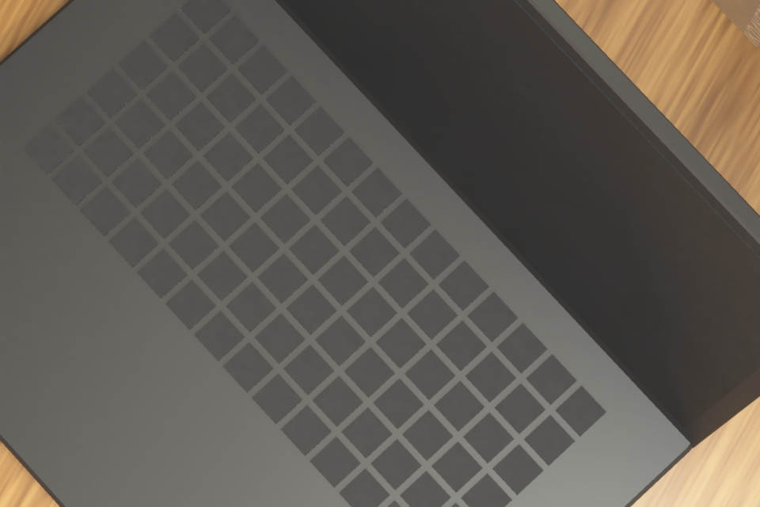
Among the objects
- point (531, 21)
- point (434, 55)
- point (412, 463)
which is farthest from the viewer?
point (412, 463)

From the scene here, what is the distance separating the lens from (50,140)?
1176 mm

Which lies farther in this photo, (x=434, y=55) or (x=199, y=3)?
(x=199, y=3)

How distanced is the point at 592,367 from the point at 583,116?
0.605 feet

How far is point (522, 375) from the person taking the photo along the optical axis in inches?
45.76

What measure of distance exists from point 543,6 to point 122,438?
0.305m

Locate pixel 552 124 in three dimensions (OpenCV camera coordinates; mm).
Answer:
(68, -51, 1039)

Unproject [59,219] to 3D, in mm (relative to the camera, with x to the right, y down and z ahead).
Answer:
(-143, -15, 1172)

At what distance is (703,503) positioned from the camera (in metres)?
1.166

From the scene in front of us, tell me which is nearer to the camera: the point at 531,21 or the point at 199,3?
the point at 531,21

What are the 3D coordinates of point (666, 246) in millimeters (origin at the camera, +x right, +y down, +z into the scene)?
(113, -3, 1033)

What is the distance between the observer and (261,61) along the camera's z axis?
3.875ft

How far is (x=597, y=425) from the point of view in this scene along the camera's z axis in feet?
3.803

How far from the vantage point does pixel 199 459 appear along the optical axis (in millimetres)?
1157

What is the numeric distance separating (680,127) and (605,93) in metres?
0.213

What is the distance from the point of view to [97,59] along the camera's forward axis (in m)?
1.182

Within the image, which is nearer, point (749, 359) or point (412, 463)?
point (749, 359)

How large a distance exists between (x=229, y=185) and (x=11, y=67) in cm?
11.2

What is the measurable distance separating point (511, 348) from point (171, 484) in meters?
0.162

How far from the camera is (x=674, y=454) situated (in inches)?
45.56

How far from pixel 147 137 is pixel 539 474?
9.08 inches

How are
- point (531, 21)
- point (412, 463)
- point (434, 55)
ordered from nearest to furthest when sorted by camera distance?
point (531, 21) < point (434, 55) < point (412, 463)

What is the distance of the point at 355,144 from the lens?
1.176 meters
